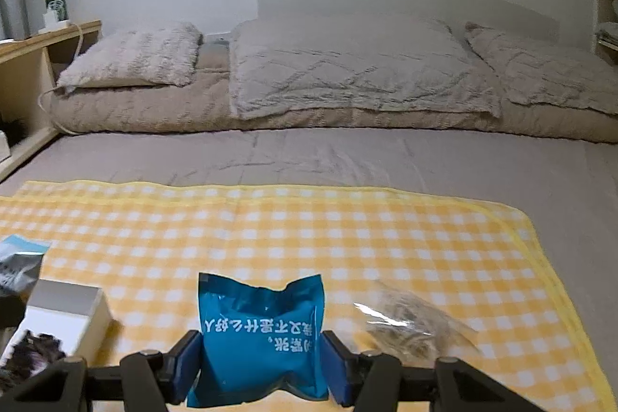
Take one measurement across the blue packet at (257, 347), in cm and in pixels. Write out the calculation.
True span ≈ 4.4 cm
Endpoints: (257, 287), (257, 399)
Span in pixels = 399 − 287 = 112 px
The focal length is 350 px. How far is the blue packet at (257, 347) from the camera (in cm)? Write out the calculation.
Depth = focal length × true span ÷ span in pixels = 350 × 4.4 ÷ 112 = 13.8 cm
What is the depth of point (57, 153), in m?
0.751
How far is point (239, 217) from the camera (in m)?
0.513
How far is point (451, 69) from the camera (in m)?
0.720
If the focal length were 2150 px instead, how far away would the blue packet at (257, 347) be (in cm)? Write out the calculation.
Depth = focal length × true span ÷ span in pixels = 2150 × 4.4 ÷ 112 = 84.5 cm
